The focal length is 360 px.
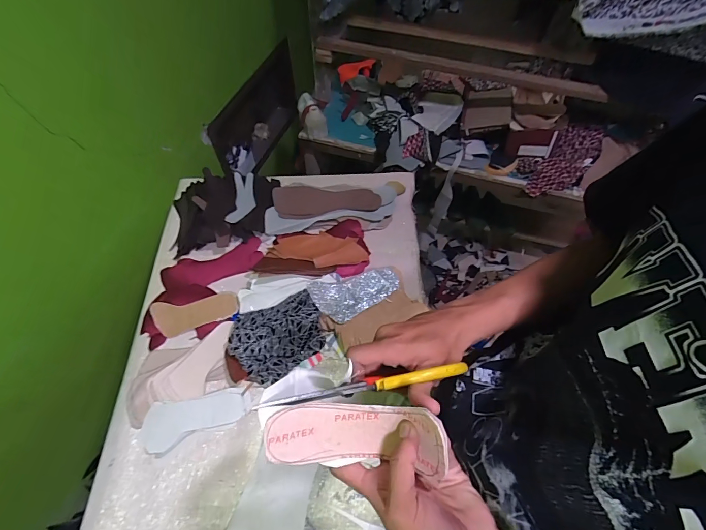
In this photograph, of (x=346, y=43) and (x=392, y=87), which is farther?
(x=392, y=87)

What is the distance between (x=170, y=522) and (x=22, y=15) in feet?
4.101

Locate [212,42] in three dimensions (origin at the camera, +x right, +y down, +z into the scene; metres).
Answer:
(-0.579, -0.913, 1.494)

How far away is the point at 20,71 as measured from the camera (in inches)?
39.60

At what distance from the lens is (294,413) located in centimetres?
30.5

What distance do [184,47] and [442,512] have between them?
1776 mm

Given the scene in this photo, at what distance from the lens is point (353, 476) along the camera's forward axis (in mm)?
307

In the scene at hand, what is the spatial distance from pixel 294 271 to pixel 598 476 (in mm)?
626

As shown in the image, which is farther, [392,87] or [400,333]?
[392,87]

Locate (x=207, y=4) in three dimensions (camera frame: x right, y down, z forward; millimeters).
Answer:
(-539, -968, 1353)

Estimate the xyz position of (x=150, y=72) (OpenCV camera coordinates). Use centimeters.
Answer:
(-83.2, -79.0, 149.4)

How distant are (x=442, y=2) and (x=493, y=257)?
3.508ft

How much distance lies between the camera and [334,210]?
2.836 feet

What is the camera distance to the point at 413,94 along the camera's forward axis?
1232 millimetres

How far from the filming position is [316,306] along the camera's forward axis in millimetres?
716

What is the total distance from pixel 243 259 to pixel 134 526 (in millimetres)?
510

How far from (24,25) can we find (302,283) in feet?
3.377

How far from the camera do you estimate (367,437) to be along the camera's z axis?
311 millimetres

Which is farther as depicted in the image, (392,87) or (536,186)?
(392,87)

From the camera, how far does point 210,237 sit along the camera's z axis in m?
0.812

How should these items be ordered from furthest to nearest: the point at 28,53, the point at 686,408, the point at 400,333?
the point at 28,53
the point at 400,333
the point at 686,408

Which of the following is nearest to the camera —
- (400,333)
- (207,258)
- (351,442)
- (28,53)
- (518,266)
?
(351,442)

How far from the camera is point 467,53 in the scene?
1.143 meters
